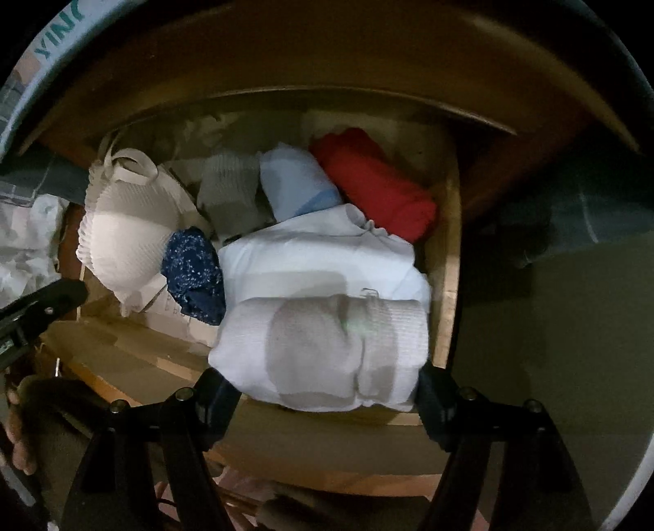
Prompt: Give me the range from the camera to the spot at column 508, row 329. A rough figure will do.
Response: 229 mm

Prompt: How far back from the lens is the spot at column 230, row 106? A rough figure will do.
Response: 252 mm

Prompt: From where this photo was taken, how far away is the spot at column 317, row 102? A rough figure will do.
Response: 244 mm

